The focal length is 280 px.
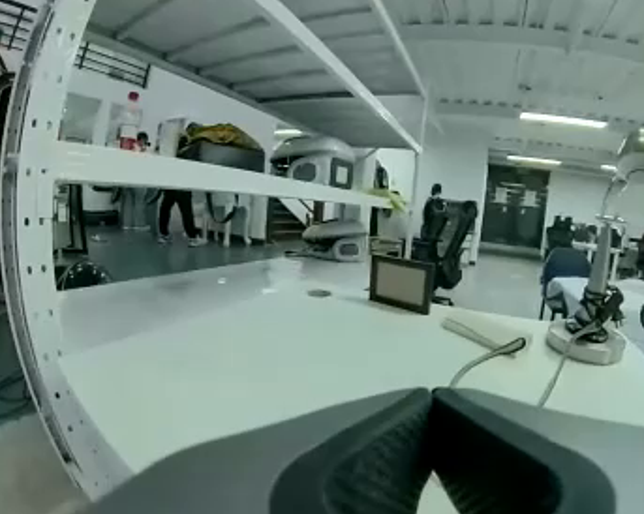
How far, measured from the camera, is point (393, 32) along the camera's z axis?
43.97 inches

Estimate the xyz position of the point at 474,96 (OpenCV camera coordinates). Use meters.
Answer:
(2.113, -2.454, 3.426)

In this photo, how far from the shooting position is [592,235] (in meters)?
3.320

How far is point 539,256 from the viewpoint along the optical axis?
3790 mm

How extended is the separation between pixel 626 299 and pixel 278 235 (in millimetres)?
4450

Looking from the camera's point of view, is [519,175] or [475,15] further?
[519,175]

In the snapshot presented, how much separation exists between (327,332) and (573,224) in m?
5.079

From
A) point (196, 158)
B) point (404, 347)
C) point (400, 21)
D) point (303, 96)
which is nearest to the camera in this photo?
point (404, 347)

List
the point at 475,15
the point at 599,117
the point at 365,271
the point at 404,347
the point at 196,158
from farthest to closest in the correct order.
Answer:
the point at 599,117 → the point at 475,15 → the point at 365,271 → the point at 196,158 → the point at 404,347

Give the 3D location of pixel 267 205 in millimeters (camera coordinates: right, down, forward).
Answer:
(-762, -701, 4051)

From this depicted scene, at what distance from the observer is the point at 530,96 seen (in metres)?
2.854

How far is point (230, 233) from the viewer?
4.063 metres

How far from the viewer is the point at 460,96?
3541 millimetres

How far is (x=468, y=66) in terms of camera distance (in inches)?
105.75

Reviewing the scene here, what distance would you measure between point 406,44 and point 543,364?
3.154 meters

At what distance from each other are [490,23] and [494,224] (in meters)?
3.210

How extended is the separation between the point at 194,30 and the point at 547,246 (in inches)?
200.50

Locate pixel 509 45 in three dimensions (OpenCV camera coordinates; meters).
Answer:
(1.591, -2.033, 1.845)

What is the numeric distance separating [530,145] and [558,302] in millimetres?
3742

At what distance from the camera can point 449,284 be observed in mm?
2277

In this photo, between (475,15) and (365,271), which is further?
(475,15)

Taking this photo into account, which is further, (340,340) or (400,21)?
(400,21)

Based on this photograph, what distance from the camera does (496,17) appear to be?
1729mm
